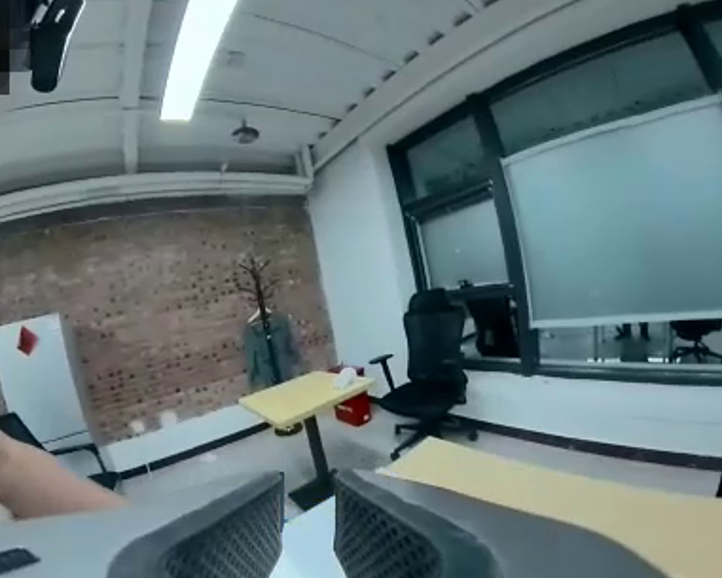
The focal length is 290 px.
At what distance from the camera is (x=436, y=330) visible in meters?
2.152

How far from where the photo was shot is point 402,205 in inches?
111.46

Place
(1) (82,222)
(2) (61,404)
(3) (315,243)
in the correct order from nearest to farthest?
(2) (61,404)
(1) (82,222)
(3) (315,243)

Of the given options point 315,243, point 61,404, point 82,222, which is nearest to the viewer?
point 61,404

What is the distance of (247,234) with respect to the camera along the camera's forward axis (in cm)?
297.6

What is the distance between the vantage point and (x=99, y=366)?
181.0cm

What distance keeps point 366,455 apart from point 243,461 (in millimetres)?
1107

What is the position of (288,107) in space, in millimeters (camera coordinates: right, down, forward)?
(-579, -1636, 2326)

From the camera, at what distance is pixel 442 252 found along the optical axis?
2.693 metres

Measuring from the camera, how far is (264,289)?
300.8 cm

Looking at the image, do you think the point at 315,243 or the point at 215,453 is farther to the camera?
the point at 315,243

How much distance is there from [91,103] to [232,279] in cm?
199.4

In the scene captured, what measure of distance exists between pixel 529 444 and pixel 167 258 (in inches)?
135.94

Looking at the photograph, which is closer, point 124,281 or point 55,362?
point 55,362

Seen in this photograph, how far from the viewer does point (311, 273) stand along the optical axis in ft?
11.326

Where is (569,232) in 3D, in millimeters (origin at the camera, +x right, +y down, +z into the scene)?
(1491, -434, 1898)

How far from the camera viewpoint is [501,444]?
6.121 feet

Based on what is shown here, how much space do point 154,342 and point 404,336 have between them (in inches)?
92.59

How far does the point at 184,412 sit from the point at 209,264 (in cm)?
151.4

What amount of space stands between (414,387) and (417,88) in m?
2.345

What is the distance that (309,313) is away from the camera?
3.349 m

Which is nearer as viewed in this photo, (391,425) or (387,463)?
(387,463)

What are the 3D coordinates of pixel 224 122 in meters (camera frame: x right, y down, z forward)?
(-1.141, -1.524, 2.222)
